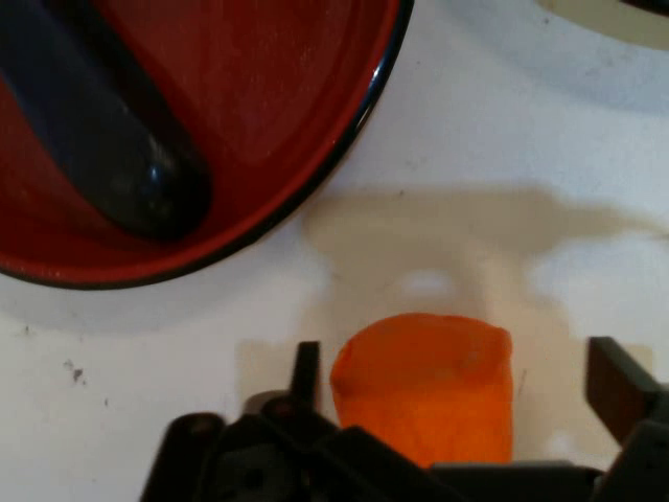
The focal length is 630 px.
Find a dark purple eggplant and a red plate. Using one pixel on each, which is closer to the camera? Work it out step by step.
Dark purple eggplant: pixel (100, 136), depth ≈ 21.8 cm
Red plate: pixel (261, 104), depth ≈ 24.2 cm
Comparison: 21.8 < 24.2
Closer: dark purple eggplant
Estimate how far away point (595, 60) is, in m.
0.216
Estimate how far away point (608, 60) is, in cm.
21.5
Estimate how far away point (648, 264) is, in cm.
21.7
